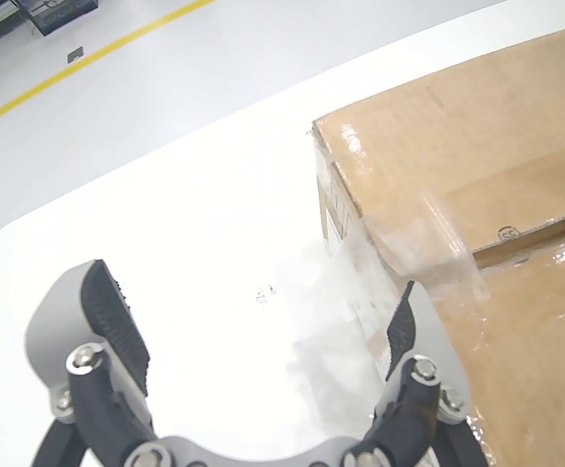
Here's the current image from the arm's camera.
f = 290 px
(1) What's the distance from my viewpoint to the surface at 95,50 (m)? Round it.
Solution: 1.86 meters
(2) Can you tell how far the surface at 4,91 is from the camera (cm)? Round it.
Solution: 187 centimeters
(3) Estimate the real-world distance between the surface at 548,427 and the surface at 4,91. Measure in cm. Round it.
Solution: 288 centimeters
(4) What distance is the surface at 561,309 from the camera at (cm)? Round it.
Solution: 13 centimeters
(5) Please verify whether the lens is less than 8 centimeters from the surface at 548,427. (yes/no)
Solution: no
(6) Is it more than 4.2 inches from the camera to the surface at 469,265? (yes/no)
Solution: yes
